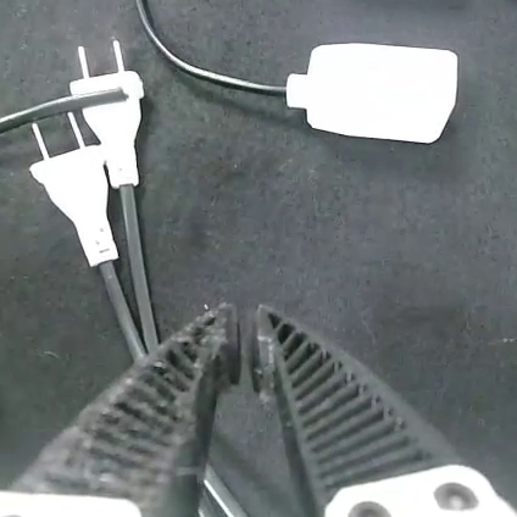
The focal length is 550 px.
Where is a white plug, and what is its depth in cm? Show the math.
Pixel: (115, 122)
Opposite edges: (88, 124), (139, 102)
Size in the image = sqrt((139 - 88)^2 + (124 - 102)^2) = 56 px
Real size ≈ 1.9 cm
Distance from the camera = focal length * real size / size in the image = 550 * 1.9 / 56 = 18.7 cm
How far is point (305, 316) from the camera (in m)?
0.186
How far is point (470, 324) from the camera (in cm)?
18.6
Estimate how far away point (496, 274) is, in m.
0.190
